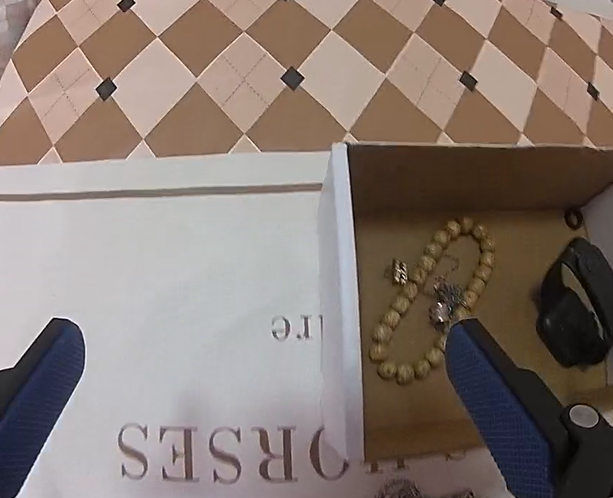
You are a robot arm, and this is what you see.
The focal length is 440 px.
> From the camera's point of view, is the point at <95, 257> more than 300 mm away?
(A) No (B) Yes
(A)
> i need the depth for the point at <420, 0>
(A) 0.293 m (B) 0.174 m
(A)
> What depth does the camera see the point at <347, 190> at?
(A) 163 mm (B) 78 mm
(A)
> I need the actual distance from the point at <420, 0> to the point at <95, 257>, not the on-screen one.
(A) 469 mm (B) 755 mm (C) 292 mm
(C)
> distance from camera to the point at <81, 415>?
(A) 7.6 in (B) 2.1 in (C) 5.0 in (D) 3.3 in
(A)
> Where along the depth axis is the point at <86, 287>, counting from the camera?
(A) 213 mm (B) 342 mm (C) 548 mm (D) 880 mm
(A)
